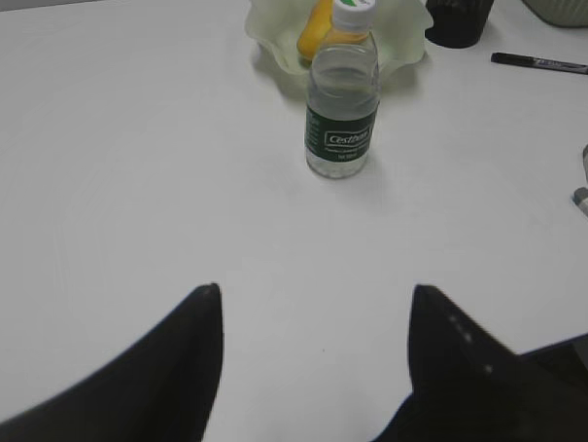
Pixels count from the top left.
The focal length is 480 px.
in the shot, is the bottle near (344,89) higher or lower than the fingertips Higher
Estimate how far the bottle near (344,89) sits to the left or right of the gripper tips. 1.1 inches to the right
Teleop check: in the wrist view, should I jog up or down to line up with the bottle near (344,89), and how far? 0.6 inches up
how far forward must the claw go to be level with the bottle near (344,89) Approx. 11.0 inches
